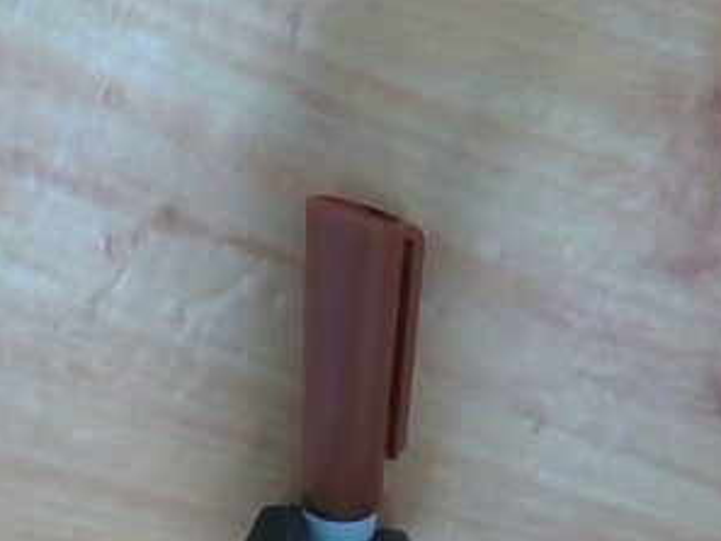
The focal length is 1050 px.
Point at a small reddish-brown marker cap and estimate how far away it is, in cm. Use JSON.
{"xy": [365, 248], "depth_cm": 12.6}
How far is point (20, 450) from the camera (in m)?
0.145
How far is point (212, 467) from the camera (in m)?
0.146
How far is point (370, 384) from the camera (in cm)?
13.2
